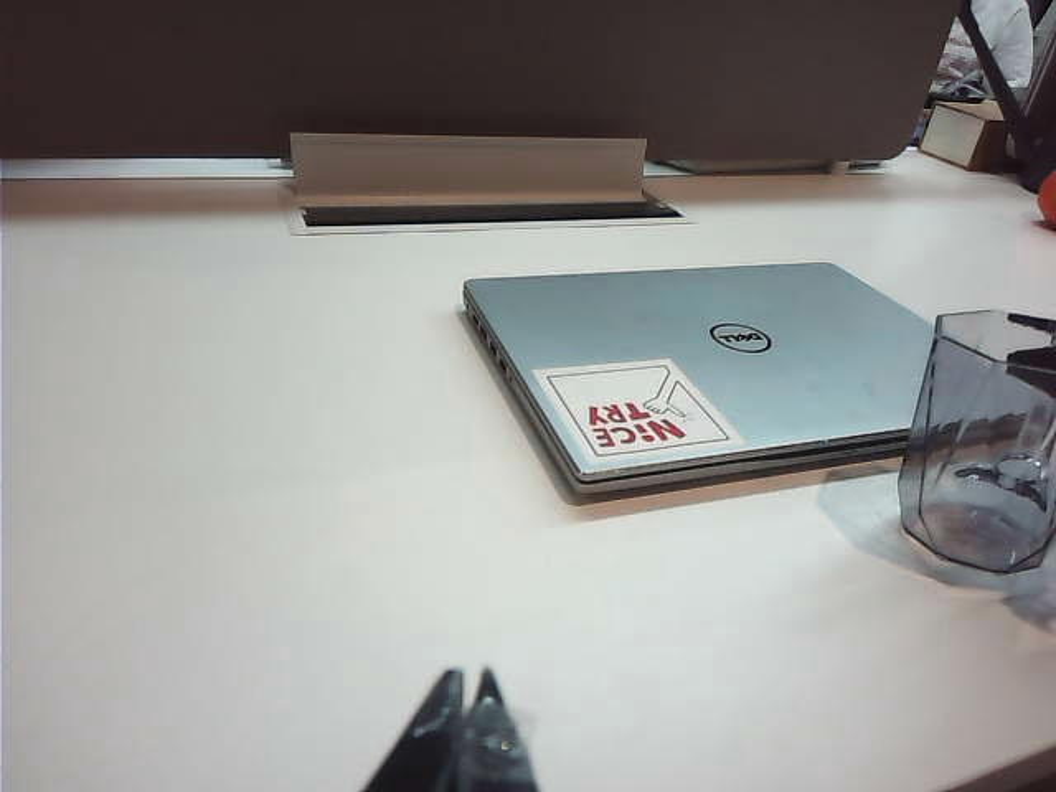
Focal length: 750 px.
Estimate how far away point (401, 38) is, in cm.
70.1
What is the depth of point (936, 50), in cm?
92.0
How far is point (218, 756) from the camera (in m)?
0.245
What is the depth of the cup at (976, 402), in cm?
34.5
